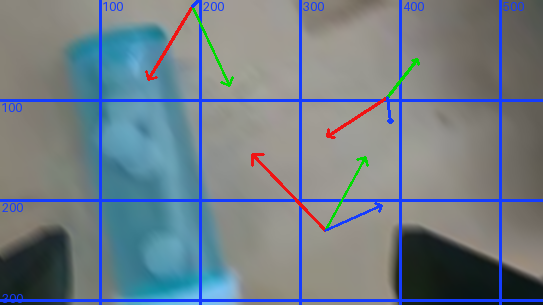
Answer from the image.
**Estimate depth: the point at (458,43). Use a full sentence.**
The point at (458,43) sits 18.8cm from the camera.

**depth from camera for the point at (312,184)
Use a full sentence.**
From where the picture was taken, the point at (312,184) is about 17.0cm away.

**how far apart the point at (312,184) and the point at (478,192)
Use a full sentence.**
A straight line from the point at (312,184) to the point at (478,192) would be 4.9cm long.

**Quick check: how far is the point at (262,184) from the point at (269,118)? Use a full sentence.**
The real-world distance between the point at (262,184) and the point at (269,118) is approximately 1.6cm.

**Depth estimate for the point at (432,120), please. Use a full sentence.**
Along the camera's viewing axis, the point at (432,120) is 18.4cm out.

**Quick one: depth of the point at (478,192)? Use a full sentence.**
The z-distance from the camera to the point at (478,192) is 18.8cm.

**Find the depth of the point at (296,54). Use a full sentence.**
The depth at the point at (296,54) is 17.0cm.

